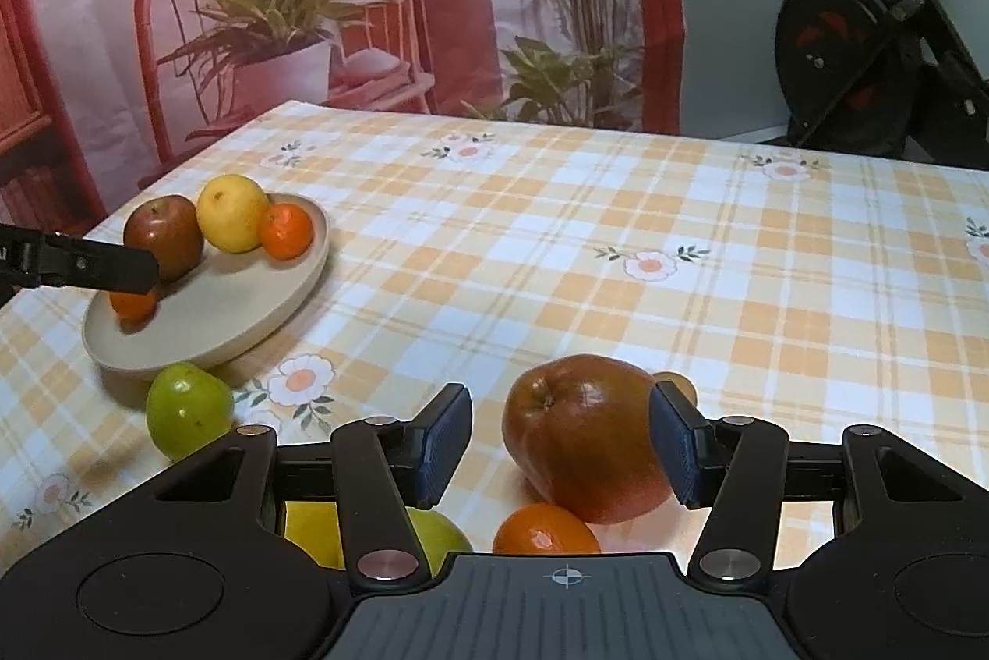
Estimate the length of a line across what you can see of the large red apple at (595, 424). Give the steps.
True size ≈ 5.7 cm
Opposite edges: (574, 514), (611, 358)
Apparent size = √((611 − 574)² + (514 − 358)²) = 160 px
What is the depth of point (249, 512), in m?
0.063
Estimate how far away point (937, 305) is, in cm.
28.6
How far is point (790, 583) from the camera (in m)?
0.052
